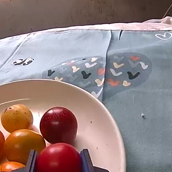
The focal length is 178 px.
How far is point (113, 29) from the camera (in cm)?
39.7
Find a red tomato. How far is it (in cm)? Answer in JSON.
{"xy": [58, 166], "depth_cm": 10.5}
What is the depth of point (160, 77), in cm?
21.6
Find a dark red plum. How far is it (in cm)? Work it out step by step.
Position in the image: (58, 125)
Edges: (39, 124), (77, 126)
Size in pixels = √((77 - 39)² + (126 - 124)²) = 38 px
Physical size ≈ 3.8 cm
Distance from the camera = focal length · physical size / size in pixels = 178 · 3.8 / 38 = 17.8 cm
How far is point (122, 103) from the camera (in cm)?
20.3
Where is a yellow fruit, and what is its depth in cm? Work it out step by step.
Position in the image: (16, 118)
Edges: (1, 121), (32, 115)
Size in pixels = √((32 - 1)² + (121 - 115)²) = 32 px
Physical size ≈ 3.7 cm
Distance from the camera = focal length · physical size / size in pixels = 178 · 3.7 / 32 = 20.6 cm
